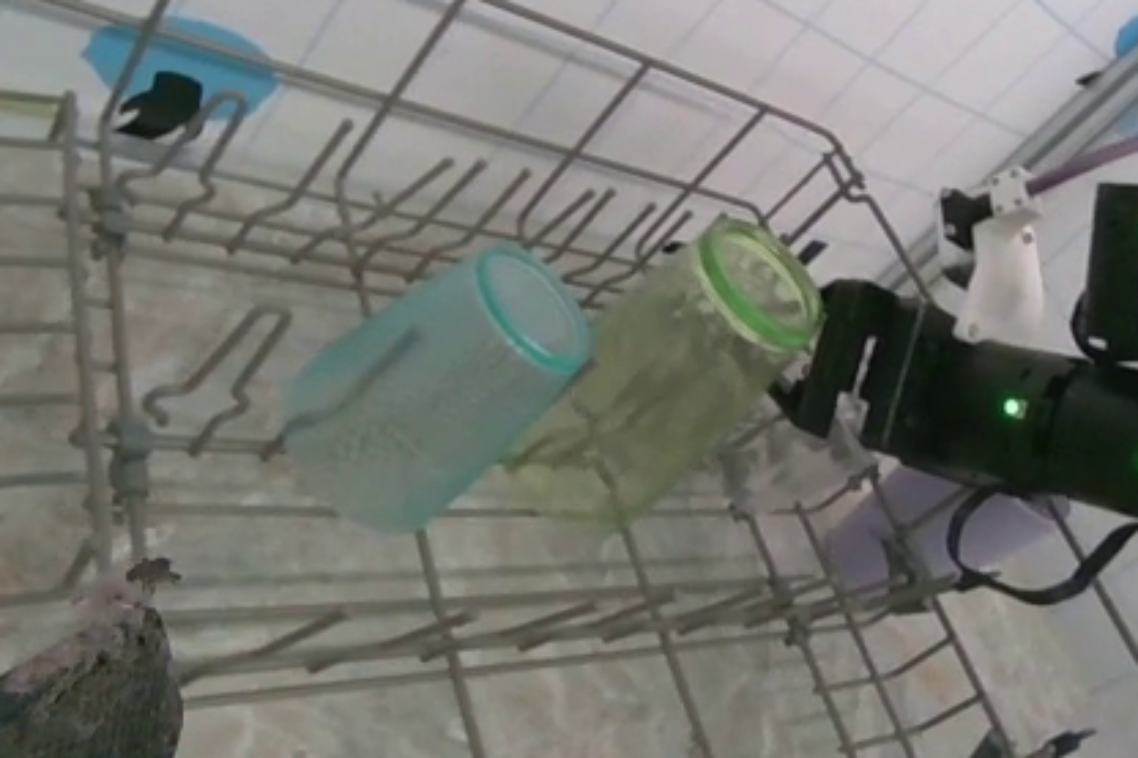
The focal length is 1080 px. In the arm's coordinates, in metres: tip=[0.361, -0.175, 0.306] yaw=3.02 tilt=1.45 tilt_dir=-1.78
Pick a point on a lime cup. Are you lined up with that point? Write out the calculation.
Lime cup: at (682, 357)
Where the gripper would land if it went straight down: below the image
Gap right in the image ≈ 0.107 m
Gap up in the image ≈ 0.258 m
Image right, in the arm's axes = (cos(yaw), sin(yaw)) = (cos(3.02), sin(3.02)) = (-0.993, 0.121)
Image up, in the arm's axes = (-sin(yaw), cos(yaw)) = (-0.121, -0.993)
Move = gap right * image right + gap up * image up = 0.107 * (-0.993, 0.121) + 0.258 * (-0.121, -0.993) = (-0.137, -0.243) m
Target = tip + move = (0.361, -0.175) + (-0.137, -0.243) = (0.224, -0.418) m
Length of the move = sqrt((-0.137)^2 + (-0.243)^2) = 0.279 m
Lined up (within 0.02 m)? 0.279 >= 0.02, so no
